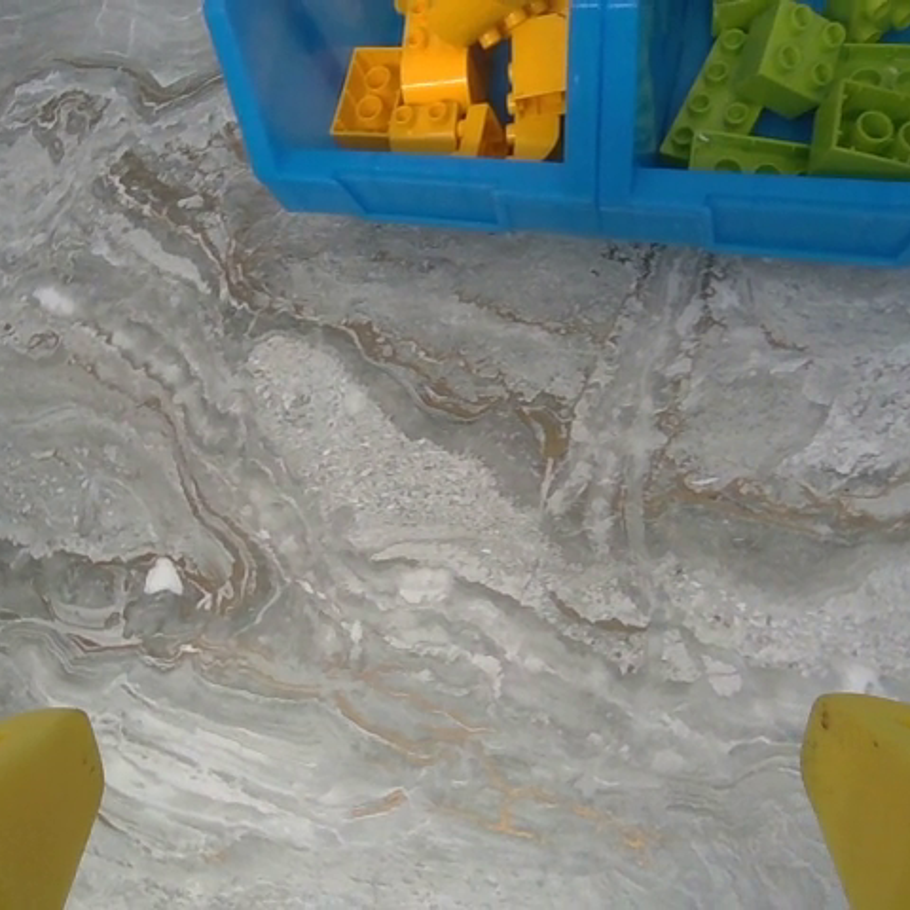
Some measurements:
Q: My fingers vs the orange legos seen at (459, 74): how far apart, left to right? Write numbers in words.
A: Eight millimetres to the right.
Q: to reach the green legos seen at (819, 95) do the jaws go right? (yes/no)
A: Yes.
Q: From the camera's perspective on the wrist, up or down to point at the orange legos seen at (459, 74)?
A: Up.
